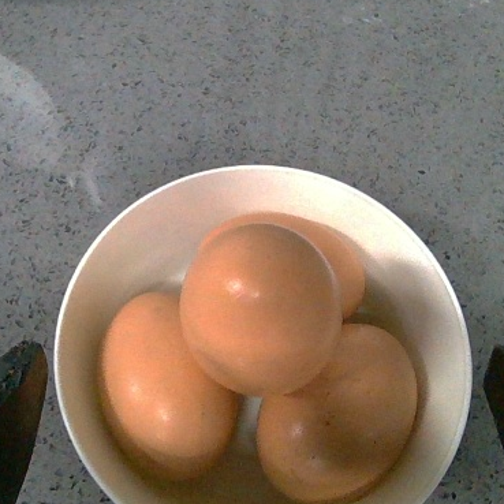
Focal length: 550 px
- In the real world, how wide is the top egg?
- 1.6 in.
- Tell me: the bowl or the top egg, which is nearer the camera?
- The top egg.
